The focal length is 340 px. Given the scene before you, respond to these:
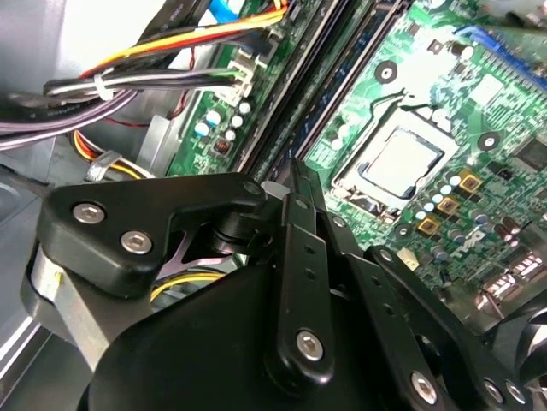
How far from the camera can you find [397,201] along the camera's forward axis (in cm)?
21.2

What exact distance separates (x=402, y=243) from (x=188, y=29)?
0.189 m

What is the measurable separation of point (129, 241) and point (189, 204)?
2.4cm

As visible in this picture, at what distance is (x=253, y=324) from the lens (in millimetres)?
73

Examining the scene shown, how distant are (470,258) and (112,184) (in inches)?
9.56

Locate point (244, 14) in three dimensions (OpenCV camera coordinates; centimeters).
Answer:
(-1.4, -9.3, 16.6)

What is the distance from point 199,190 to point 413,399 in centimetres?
7.5

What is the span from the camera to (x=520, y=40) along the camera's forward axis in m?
0.133

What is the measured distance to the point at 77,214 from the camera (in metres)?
0.073

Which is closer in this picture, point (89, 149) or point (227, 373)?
point (227, 373)

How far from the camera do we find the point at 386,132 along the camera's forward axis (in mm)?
190

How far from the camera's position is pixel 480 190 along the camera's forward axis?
0.693 feet

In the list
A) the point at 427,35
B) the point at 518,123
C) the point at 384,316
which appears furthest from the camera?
the point at 518,123

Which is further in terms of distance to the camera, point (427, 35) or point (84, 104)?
point (427, 35)

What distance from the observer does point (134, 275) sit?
2.74 inches

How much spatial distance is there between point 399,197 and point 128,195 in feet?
0.559

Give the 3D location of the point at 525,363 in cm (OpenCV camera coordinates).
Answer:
(14.2, 9.0, 18.9)

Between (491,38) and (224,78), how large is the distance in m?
0.123

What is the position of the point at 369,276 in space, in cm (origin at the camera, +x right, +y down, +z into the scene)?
(2.8, 2.1, 9.7)

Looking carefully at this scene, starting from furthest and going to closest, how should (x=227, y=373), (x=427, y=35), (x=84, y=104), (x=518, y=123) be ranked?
(x=518, y=123), (x=427, y=35), (x=84, y=104), (x=227, y=373)

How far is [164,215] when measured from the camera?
0.086 meters

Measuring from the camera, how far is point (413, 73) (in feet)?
0.579

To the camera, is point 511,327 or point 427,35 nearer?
point 427,35
